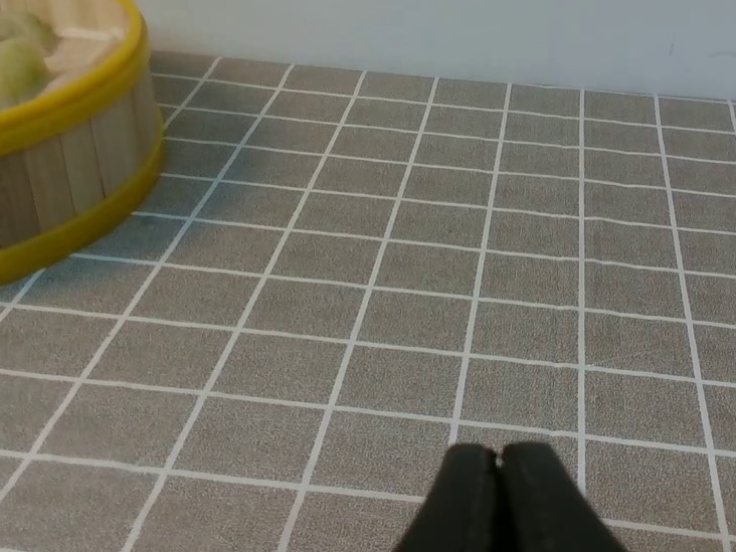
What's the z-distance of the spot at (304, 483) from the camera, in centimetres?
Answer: 32.1 cm.
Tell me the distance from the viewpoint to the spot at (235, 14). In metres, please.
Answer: 0.607 m.
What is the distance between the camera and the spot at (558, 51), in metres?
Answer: 0.585 m.
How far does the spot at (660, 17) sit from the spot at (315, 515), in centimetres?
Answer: 40.3 cm.
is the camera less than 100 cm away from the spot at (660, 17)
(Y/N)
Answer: Y.
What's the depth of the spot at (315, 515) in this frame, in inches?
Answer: 12.1 in.
